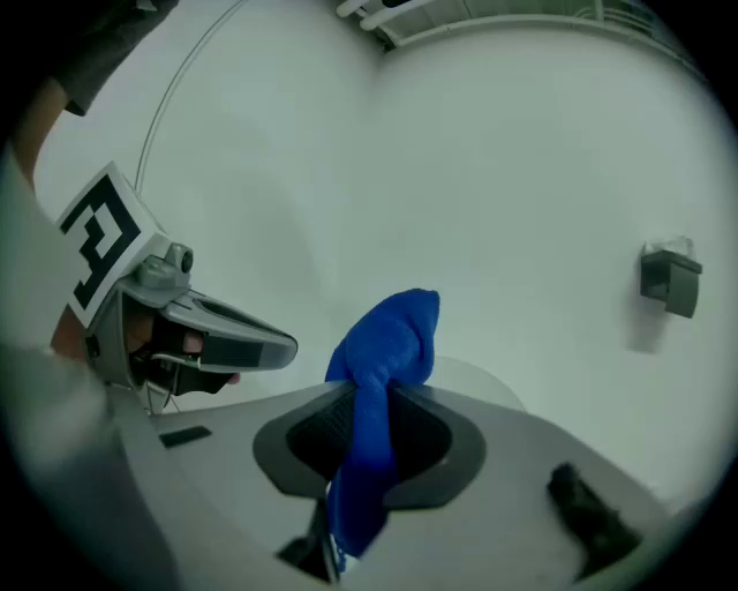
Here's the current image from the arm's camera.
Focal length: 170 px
**Tell me the distance from the viewpoint to pixel x=298, y=207. [centimeters] Leave out the unit.**
58.3

**What's the camera depth reading for pixel x=228, y=187 (centimeters)? Leave out the unit.**
40.3

**what depth is pixel x=407, y=200 at
[centimeters] Leave out the unit.**
55.6

**Is pixel x=358, y=311 nearer than 50 cm to the camera or not?**
no

**What's the camera depth reading for pixel x=290, y=182 (centimeters)? Leave out the unit.**
53.8

